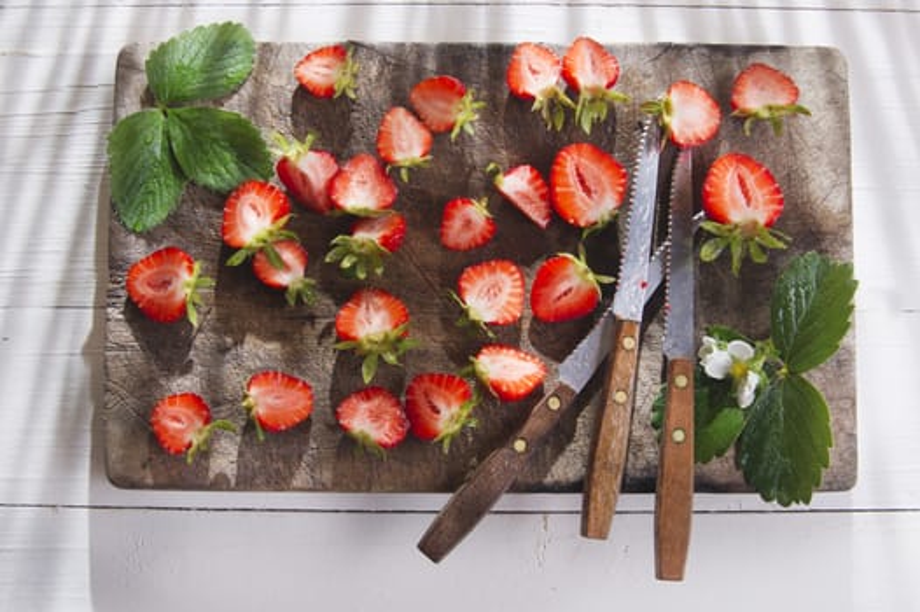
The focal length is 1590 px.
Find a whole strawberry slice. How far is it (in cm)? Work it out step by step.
Position in the image: (740, 210)
Endpoints: (737, 153), (737, 275)
Span in the image = 275 − 153 = 122 px
True span ≈ 6.0 cm
Distance from the camera = focal length × true span / span in the image = 1590 × 6.0 / 122 = 78.2 cm
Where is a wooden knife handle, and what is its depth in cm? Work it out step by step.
Position in the image: (676, 476)
Endpoints: (669, 579), (681, 359)
Span in the image = √((681 − 669)² + (579 − 359)²) = 220 px
True span ≈ 10.3 cm
Distance from the camera = focal length × true span / span in the image = 1590 × 10.3 / 220 = 74.4 cm
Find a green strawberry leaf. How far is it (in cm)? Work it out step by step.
Position in the image: (786, 441)
Endpoints: (779, 502), (796, 375)
Span in the image = √((796 − 779)² + (502 − 375)²) = 128 px
True span ≈ 6.2 cm
Distance from the camera = focal length × true span / span in the image = 1590 × 6.2 / 128 = 77.0 cm
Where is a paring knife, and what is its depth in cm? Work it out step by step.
Position in the image: (676, 387)
Endpoints: (672, 579), (686, 149)
Span in the image = √((686 − 672)² + (579 − 149)²) = 430 px
True span ≈ 20.2 cm
Distance from the camera = focal length × true span / span in the image = 1590 × 20.2 / 430 = 74.7 cm
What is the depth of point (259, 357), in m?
0.787
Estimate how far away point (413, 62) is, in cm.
80.0
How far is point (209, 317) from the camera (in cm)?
78.9
